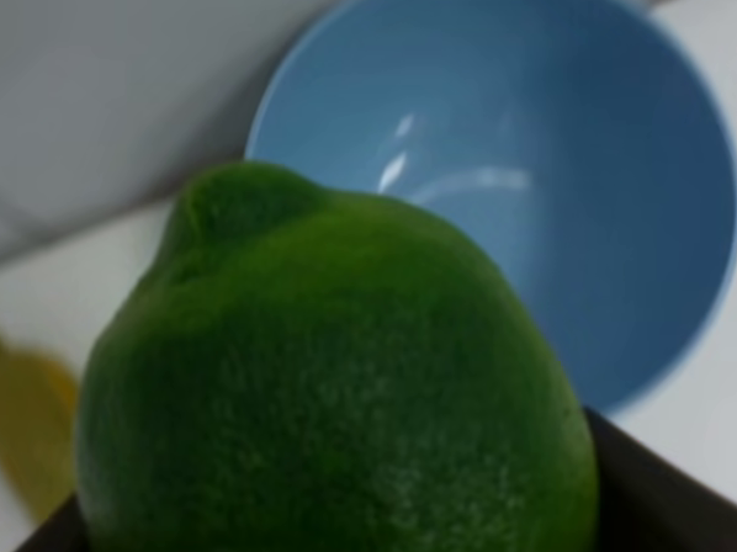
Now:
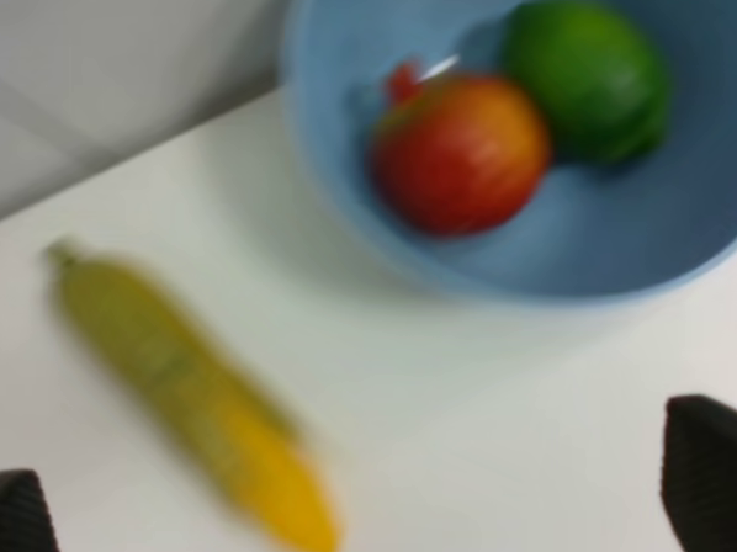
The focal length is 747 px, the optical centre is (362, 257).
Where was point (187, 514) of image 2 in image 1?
out of view
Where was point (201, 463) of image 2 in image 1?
out of view
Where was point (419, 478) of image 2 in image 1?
out of view
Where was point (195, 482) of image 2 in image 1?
out of view
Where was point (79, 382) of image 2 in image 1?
out of view
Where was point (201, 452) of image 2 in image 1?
out of view
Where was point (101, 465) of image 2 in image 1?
out of view
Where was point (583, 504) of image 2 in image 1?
out of view
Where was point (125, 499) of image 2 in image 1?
out of view
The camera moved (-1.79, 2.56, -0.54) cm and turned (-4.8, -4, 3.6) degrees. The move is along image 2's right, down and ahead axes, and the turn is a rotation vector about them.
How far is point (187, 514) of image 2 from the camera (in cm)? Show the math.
In image 1: out of view, so can't triangulate
Depth by eye ≈ 37.9 cm
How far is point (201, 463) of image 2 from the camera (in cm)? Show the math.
In image 1: out of view, so can't triangulate
Depth by eye ≈ 34.8 cm
